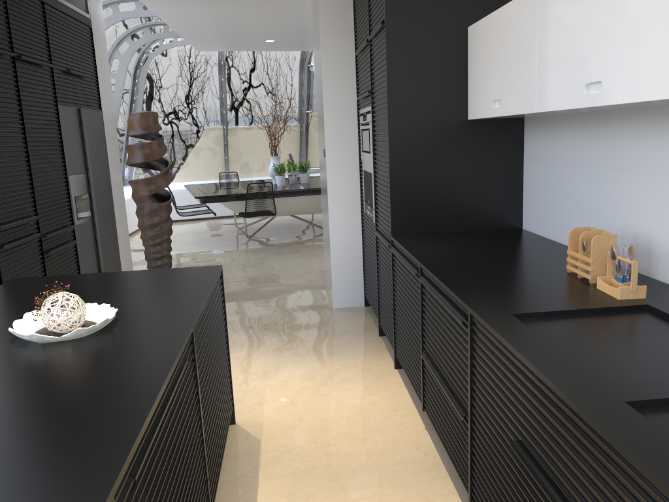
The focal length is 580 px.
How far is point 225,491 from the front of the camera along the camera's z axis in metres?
2.47

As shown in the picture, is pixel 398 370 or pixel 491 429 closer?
pixel 491 429

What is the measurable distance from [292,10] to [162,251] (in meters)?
3.16

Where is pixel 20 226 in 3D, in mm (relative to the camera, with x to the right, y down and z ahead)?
(-2064, -161, 3810)

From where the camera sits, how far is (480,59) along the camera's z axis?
3125mm

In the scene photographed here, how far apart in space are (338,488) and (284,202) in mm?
6300

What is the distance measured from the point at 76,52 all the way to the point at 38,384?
4.25 meters

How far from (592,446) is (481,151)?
8.05 ft

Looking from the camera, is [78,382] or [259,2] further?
[259,2]

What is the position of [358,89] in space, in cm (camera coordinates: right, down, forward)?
(19, -130, 467)

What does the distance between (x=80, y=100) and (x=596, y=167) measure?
13.8ft

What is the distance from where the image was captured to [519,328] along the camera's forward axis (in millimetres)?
1781

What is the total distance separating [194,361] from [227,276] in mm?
4464

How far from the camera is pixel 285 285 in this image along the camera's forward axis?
587 cm

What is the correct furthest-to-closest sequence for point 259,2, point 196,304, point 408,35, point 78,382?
1. point 259,2
2. point 408,35
3. point 196,304
4. point 78,382

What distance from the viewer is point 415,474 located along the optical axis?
99.4 inches

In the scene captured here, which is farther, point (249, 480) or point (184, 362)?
point (249, 480)

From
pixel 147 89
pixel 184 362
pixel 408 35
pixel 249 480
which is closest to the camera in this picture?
pixel 184 362

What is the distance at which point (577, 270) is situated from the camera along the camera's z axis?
7.69 ft

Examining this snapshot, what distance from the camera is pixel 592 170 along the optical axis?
2699 mm

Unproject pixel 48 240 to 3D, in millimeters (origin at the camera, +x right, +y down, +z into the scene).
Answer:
(-2079, -78, 4213)

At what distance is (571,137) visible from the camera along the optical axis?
9.46ft

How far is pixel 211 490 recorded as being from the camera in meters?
2.18
